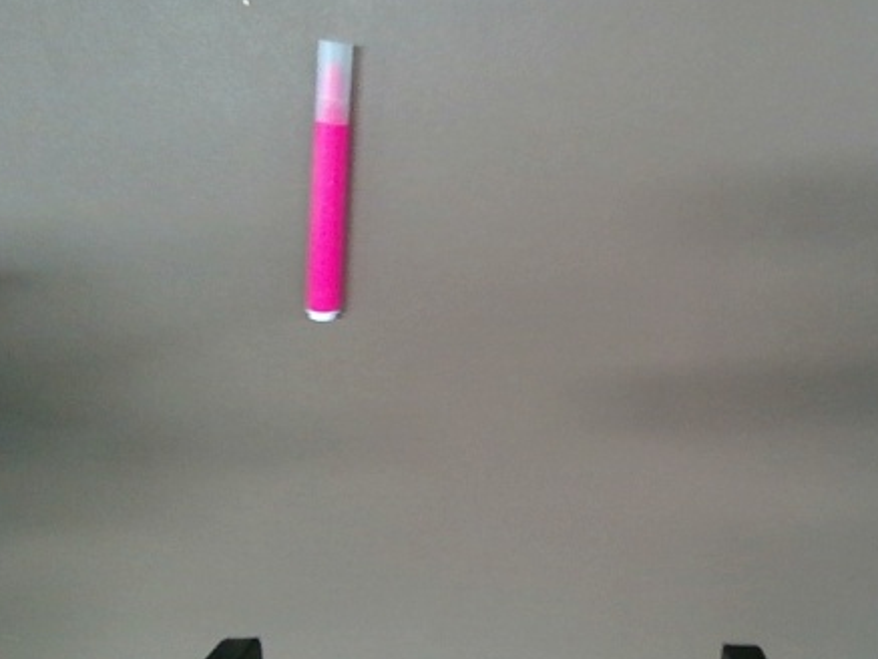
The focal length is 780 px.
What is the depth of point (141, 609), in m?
0.490
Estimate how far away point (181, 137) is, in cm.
37.7
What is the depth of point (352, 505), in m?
0.448
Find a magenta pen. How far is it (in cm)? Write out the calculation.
Pixel: (330, 145)
Edges: (324, 320), (334, 43)
Span in pixels = √((334 − 324)² + (320 − 43)²) = 277 px
Physical span ≈ 13.1 cm
Distance = focal length × physical span / span in pixels = 780 × 13.1 / 277 = 36.9 cm
